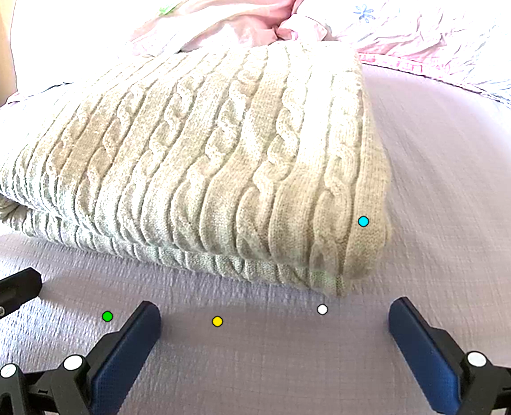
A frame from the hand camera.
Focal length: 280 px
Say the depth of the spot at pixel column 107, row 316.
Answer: 11.5 centimeters
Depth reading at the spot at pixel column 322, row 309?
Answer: 11.3 centimeters
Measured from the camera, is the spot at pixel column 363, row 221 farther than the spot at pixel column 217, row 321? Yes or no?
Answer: no
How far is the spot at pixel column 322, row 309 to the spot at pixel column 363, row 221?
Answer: 5.2 centimeters
